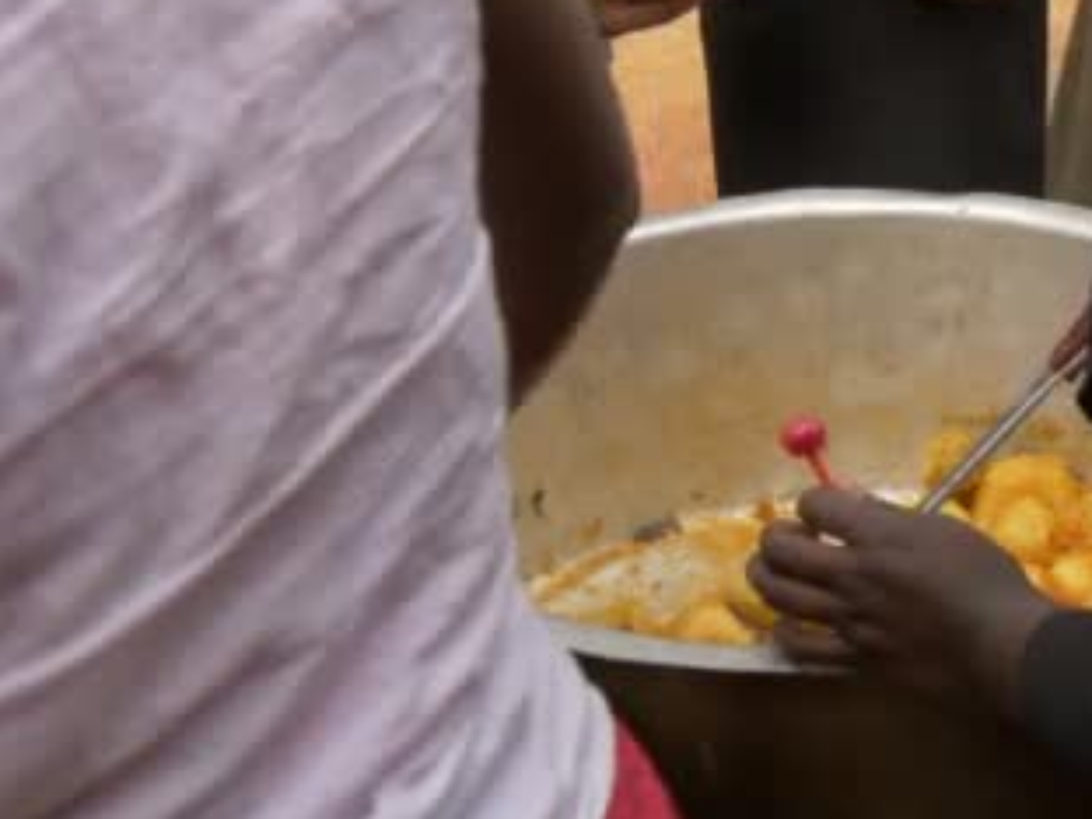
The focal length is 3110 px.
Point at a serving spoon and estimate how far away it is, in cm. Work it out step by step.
Pixel: (1013, 414)
Edge pixels: (925, 512), (1086, 316)
Size in pixels = √((1086 − 925)² + (512 − 316)²) = 254 px
Real size ≈ 15.0 cm
Distance from the camera = focal length × real size ÷ size in pixels = 3110 × 15.0 ÷ 254 = 183.7 cm
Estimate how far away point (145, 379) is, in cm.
110.6
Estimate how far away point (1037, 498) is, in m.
1.971
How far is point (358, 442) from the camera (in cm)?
117.1
